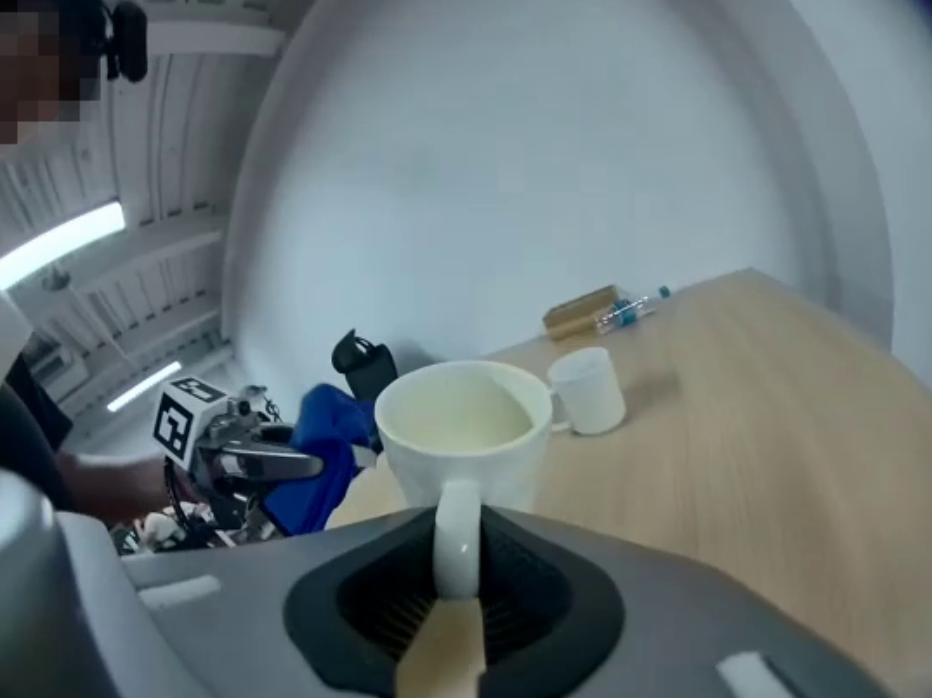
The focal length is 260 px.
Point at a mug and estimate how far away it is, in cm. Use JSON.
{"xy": [582, 379], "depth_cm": 30.6}
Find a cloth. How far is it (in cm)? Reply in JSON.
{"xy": [304, 506], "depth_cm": 19.8}
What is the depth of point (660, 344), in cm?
43.7
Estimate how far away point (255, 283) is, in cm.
182.4
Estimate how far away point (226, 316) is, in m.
2.76
